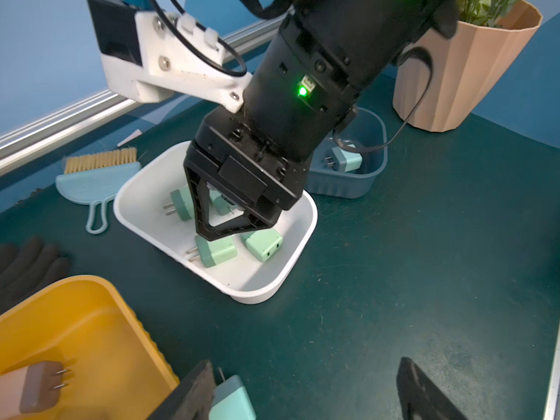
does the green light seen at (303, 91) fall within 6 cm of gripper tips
no
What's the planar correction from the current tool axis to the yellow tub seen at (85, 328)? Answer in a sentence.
Go 25.4 cm left and 14.2 cm down.
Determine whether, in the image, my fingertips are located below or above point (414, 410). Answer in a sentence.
The fingertips appear above point (414, 410) in the image.
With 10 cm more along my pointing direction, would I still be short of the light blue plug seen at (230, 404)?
no
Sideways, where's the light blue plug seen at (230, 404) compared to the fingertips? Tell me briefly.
Just about 7.2 cm left.
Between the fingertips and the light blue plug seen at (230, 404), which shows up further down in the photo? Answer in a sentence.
The light blue plug seen at (230, 404) is further down in the photo.
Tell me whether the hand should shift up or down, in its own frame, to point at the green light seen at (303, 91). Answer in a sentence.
Shift up.
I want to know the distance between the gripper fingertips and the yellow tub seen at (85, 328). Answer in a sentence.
That's about 32.1 cm.
